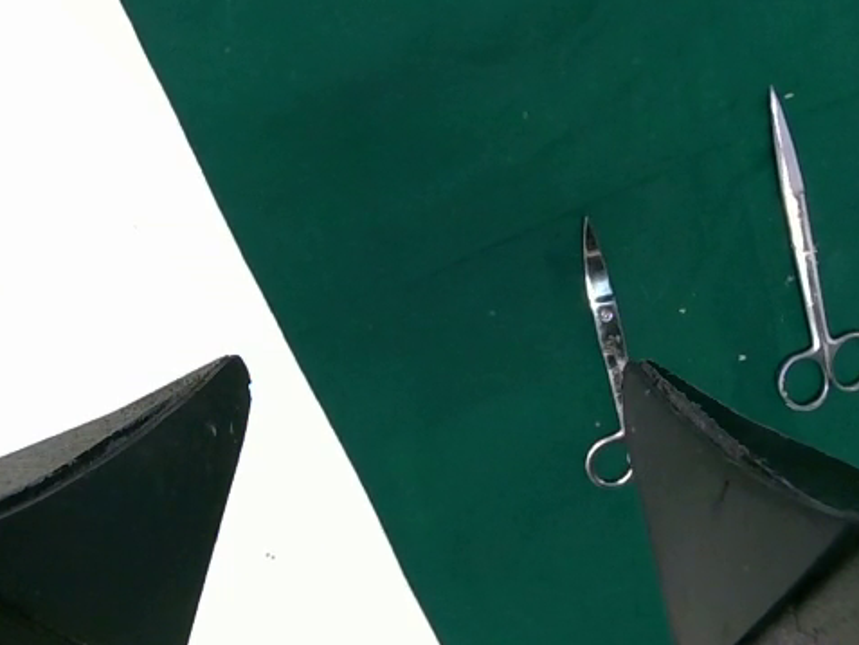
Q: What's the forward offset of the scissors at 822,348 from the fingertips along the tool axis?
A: about 4.6 inches
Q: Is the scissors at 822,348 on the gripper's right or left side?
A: right
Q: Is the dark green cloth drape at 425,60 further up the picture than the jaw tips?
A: yes
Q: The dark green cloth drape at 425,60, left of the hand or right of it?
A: left
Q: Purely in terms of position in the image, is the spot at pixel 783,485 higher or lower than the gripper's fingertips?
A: lower
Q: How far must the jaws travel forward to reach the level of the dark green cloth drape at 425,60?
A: about 6.7 inches
